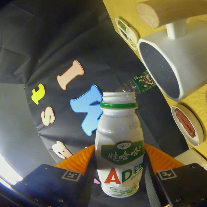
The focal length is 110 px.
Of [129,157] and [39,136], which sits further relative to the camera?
[39,136]

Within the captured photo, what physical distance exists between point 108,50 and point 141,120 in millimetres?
636

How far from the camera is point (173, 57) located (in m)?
0.057

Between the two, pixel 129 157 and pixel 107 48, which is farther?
pixel 107 48

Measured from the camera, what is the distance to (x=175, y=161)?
0.078 metres

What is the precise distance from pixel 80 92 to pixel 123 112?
795 mm

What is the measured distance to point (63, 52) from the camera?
2.842 feet

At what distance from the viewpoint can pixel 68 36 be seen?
2.546 feet

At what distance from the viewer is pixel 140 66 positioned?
0.690 meters

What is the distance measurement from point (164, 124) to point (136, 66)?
487 mm

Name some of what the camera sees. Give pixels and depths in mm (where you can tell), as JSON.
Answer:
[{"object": "small white plastic bottle", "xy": [120, 143], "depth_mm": 98}, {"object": "divided tray", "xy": [127, 33], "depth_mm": 349}, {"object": "white ceramic cup", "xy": [189, 63], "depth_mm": 56}, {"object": "small white dish", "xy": [187, 125]}, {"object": "clear plastic bottle", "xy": [138, 84]}, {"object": "rounded pale wooden bar handle", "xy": [176, 9]}]

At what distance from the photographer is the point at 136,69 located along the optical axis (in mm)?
701

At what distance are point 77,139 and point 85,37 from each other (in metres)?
1.002

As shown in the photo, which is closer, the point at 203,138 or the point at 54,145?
the point at 203,138

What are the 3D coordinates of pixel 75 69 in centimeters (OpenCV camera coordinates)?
(-24.3, -32.2, 87.6)

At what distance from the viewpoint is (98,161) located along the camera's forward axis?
10.9 centimetres

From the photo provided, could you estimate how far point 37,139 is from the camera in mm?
1127

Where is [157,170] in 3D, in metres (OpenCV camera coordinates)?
(0.044, 0.068, 0.071)
